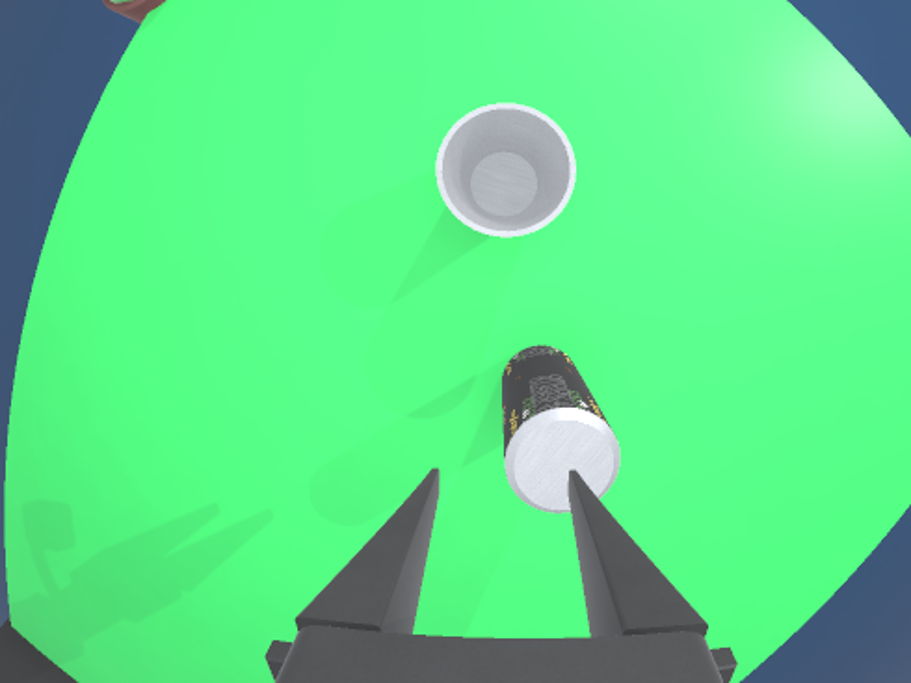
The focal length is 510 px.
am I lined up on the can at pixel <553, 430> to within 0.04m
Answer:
Yes.
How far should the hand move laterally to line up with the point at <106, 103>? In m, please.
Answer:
0.320m to the left.
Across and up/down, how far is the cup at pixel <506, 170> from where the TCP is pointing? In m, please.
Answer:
0.000m to the right, 0.126m up.
